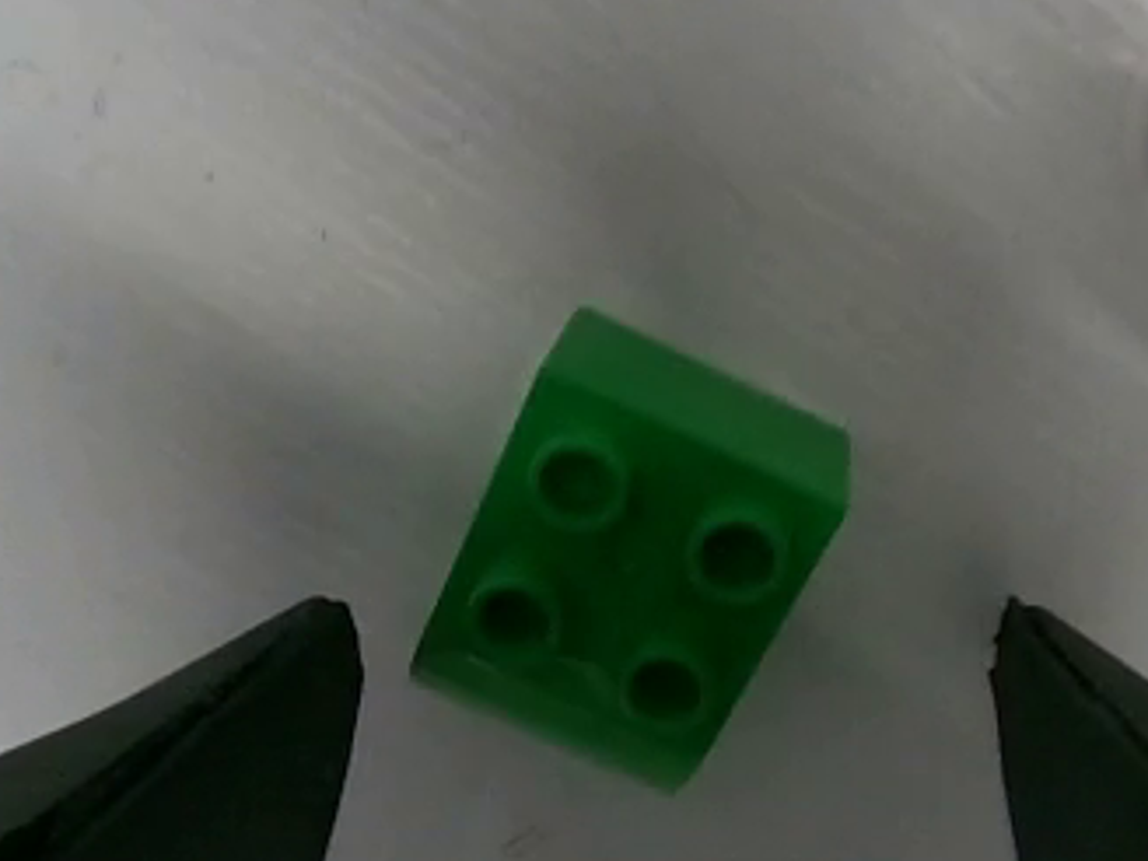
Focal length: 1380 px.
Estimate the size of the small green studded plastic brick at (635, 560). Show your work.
Actual size: about 4.0 cm
Edges: (553, 735), (724, 374)
Apparent size = sqrt((724 - 553)^2 + (735 - 374)^2) = 399 px
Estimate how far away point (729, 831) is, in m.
0.164
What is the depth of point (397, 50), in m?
0.130
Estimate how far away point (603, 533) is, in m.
0.127
